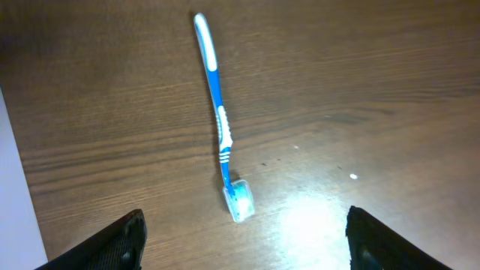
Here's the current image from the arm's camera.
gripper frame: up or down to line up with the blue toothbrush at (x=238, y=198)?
down
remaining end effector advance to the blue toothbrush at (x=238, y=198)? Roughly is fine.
0.11 meters
